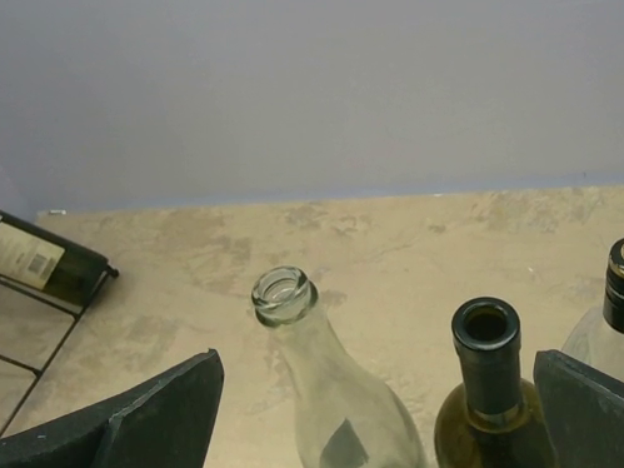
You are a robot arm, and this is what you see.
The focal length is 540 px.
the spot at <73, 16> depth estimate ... 0.724 meters
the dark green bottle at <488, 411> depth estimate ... 0.253 meters
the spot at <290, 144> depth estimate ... 0.766 meters
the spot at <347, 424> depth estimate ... 0.320 meters
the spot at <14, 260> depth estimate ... 0.722 meters
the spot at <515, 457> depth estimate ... 0.267 meters
